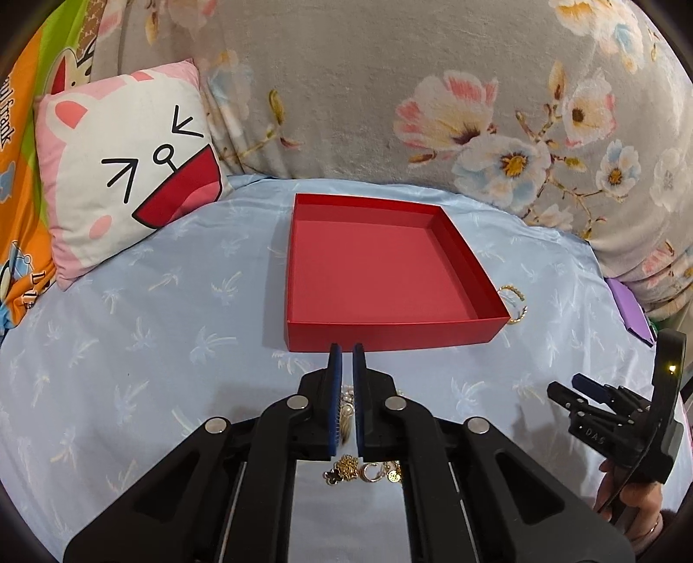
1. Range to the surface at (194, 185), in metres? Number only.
0.373
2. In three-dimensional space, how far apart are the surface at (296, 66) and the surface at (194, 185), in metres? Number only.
0.268
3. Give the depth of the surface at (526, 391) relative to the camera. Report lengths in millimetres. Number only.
241
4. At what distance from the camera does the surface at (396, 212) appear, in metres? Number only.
0.426
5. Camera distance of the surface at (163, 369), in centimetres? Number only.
20.2
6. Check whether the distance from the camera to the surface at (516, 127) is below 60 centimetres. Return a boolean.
true
